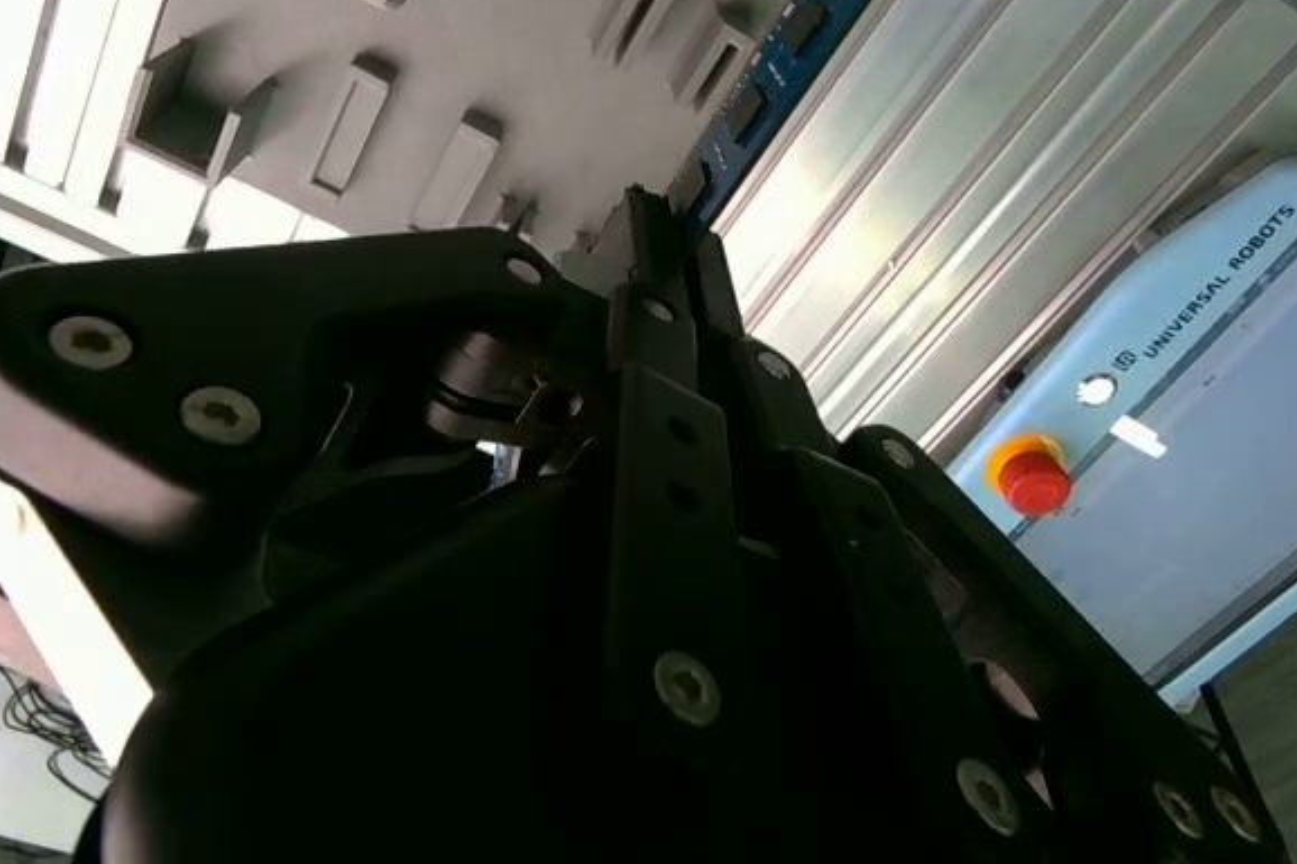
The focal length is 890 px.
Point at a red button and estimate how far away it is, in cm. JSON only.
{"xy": [1033, 476], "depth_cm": 39.4}
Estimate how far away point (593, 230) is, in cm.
38.4
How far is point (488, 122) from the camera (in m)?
0.358
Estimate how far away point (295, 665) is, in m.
0.061
